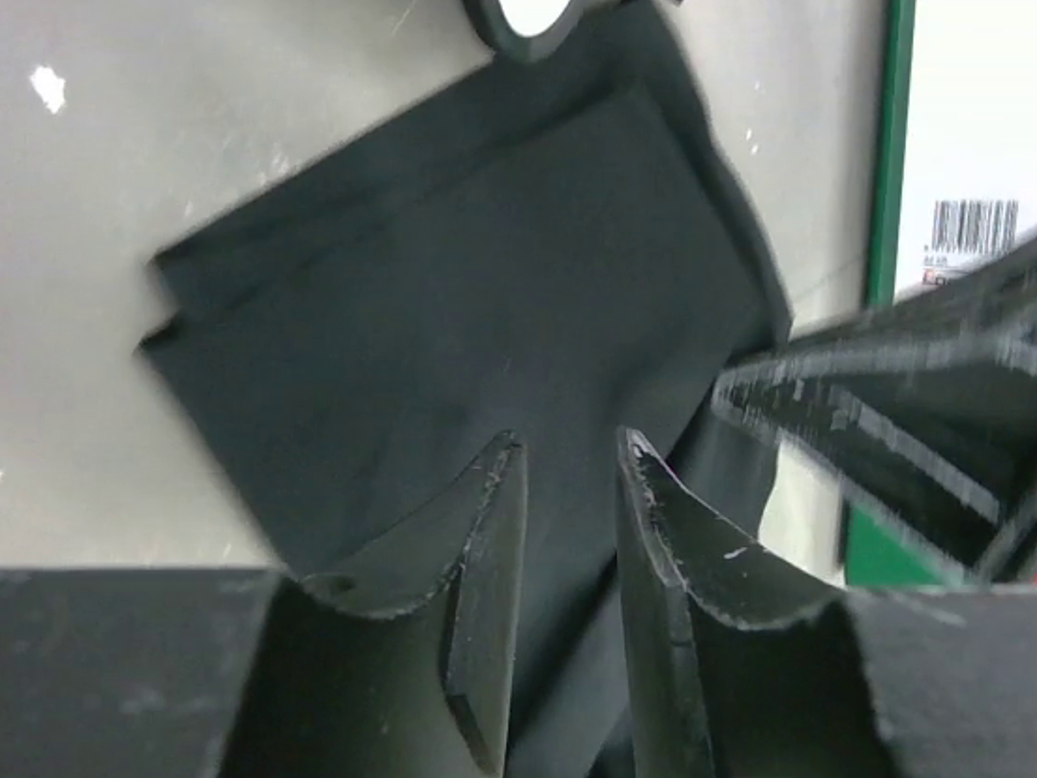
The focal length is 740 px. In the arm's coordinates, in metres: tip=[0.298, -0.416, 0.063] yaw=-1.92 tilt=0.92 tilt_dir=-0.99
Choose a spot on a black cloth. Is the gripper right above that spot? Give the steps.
Black cloth: at (535, 259)
Spot straight below the gripper: (457, 405)
Offset right in the picture ≈ 0.021 m
Offset up in the picture ≈ 0.035 m
Picture right, in the arm's axes = (cos(yaw), sin(yaw)) = (cos(-1.92), sin(-1.92)) = (-0.342, -0.940)
Picture up, in the arm's axes = (-sin(yaw), cos(yaw)) = (0.940, -0.342)
Move = offset right · picture right + offset up · picture up = 0.021 · (-0.342, -0.940) + 0.035 · (0.940, -0.342) = (0.026, -0.032) m
Goal = tip + move = (0.298, -0.416) + (0.026, -0.032) = (0.324, -0.448) m
Distance to move = √(0.026² + (-0.032)²) = 0.041 m
Lined up (within 0.02 m)? 0.041 ≥ 0.02, so no
